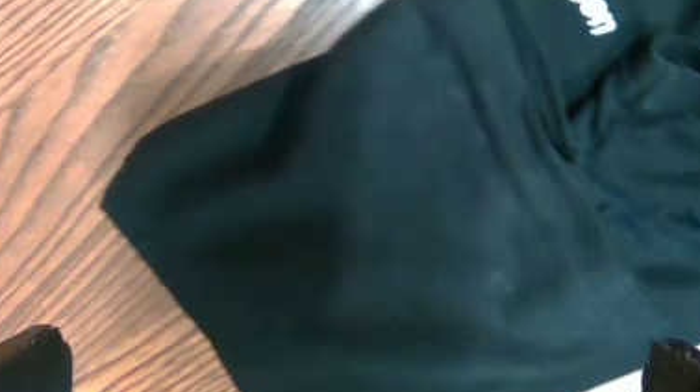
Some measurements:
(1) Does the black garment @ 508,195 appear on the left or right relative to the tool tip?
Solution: right
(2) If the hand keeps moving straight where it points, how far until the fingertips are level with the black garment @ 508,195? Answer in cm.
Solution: 15.6 centimeters
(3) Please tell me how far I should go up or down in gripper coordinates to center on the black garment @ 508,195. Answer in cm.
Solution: 6.2 centimeters down
